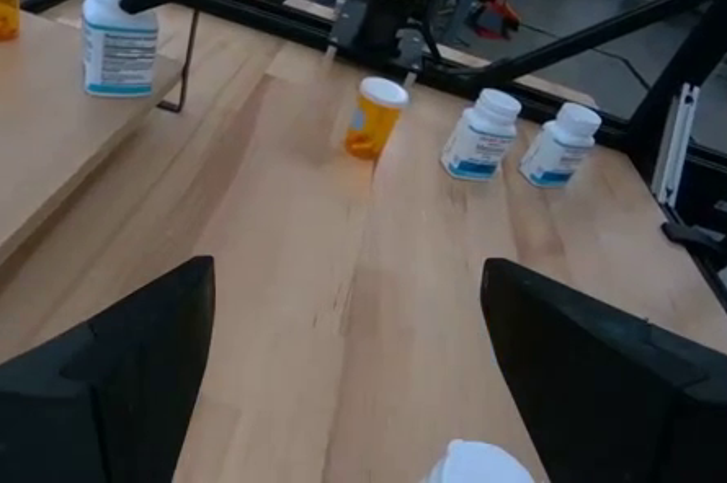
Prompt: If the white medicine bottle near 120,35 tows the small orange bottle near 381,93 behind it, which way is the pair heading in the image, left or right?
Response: Left.

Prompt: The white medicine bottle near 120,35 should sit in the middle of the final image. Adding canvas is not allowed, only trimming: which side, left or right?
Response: Right.

